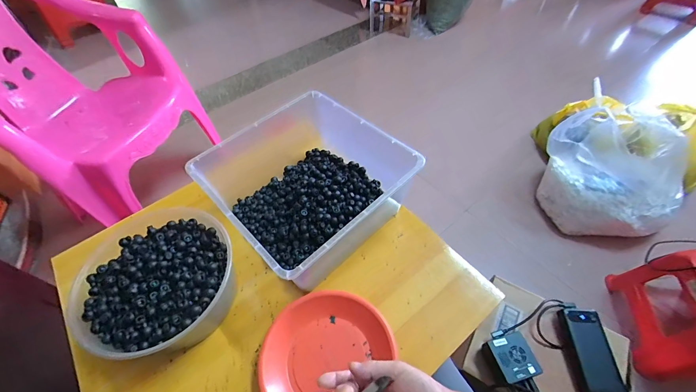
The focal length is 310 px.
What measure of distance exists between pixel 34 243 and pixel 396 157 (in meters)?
1.348

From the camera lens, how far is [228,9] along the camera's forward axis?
2389mm

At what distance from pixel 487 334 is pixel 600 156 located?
2.138 ft

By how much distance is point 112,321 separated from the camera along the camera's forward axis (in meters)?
0.442

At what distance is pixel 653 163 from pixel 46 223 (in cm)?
199.1

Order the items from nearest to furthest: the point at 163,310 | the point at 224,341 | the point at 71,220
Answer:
the point at 163,310, the point at 224,341, the point at 71,220

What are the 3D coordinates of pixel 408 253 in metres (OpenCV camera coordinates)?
(0.110, 0.104, 0.564)

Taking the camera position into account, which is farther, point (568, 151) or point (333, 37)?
point (333, 37)

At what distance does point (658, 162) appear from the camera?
841 mm

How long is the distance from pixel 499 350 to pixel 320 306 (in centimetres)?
35.5

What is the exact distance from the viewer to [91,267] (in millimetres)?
484

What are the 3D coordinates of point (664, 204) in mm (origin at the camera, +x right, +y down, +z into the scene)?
(967, 26, 954)

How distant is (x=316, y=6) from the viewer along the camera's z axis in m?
1.906

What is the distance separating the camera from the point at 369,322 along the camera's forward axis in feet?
1.583

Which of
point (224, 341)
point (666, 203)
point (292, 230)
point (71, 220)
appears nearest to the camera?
point (224, 341)

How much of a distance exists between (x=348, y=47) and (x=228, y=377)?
1.817 m

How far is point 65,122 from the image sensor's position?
104.7 cm

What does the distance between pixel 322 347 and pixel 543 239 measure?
35.42 inches

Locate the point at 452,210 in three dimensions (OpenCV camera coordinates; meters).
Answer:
(0.391, 0.055, 1.161)

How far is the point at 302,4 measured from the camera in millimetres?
1970

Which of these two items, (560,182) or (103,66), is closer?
(560,182)

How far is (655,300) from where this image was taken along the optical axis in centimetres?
89.6

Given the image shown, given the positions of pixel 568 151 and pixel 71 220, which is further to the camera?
pixel 71 220
